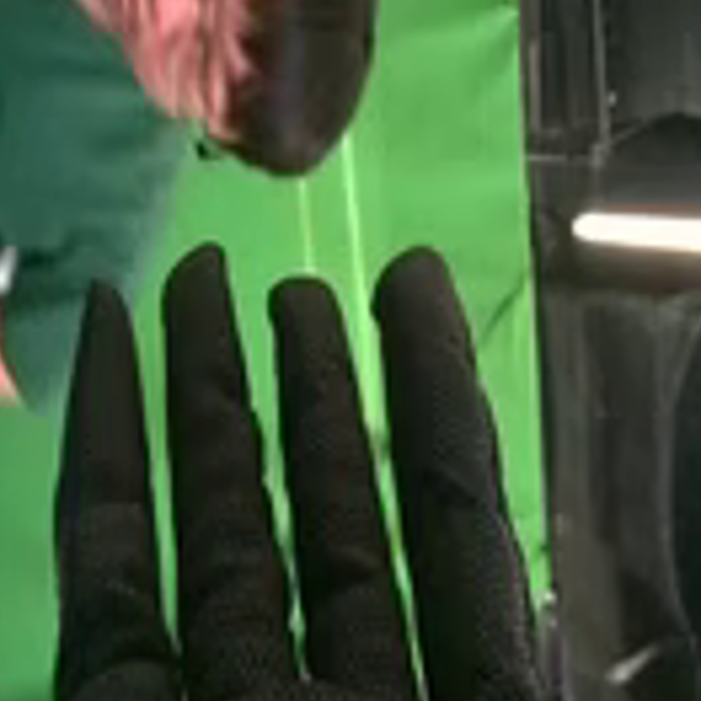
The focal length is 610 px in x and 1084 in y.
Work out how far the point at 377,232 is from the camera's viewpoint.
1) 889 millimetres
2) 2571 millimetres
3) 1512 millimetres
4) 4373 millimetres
3) 1512 millimetres
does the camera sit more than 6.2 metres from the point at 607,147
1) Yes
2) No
2) No
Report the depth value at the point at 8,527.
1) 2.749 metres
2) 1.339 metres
2) 1.339 metres
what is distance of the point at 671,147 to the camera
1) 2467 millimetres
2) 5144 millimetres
1) 2467 millimetres
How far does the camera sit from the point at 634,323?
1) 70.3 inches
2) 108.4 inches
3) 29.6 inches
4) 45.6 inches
2) 108.4 inches
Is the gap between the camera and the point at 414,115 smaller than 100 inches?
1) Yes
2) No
1) Yes
